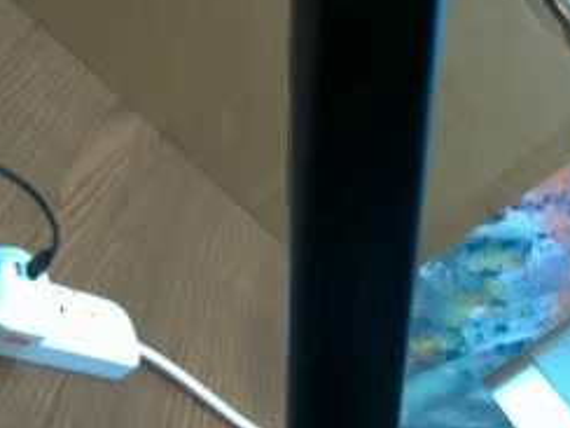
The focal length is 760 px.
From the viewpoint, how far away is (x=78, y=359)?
22.28 inches

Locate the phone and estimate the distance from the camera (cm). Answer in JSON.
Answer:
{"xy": [365, 183], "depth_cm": 5.2}

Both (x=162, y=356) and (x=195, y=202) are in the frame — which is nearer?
(x=162, y=356)

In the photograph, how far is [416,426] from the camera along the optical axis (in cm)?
120.9

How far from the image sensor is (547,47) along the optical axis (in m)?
0.897

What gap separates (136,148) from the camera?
2.890 ft

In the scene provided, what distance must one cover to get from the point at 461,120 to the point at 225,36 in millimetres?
304

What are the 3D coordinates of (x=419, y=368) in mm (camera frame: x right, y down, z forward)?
(206, 237, 1152)

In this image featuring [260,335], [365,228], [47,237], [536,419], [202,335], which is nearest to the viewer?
[365,228]

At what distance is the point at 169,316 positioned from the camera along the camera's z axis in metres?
0.722

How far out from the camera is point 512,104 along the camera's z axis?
36.62 inches

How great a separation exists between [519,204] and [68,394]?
0.671 m

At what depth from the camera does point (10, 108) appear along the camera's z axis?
2.422 ft

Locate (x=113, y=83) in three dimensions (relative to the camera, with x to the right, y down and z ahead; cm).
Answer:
(-20.6, -15.6, 92.7)

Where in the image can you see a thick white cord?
(216, 401)

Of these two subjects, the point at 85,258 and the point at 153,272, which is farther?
the point at 153,272

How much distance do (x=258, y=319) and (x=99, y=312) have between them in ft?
0.900

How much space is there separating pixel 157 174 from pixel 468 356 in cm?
56.3

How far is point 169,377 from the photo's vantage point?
663 millimetres
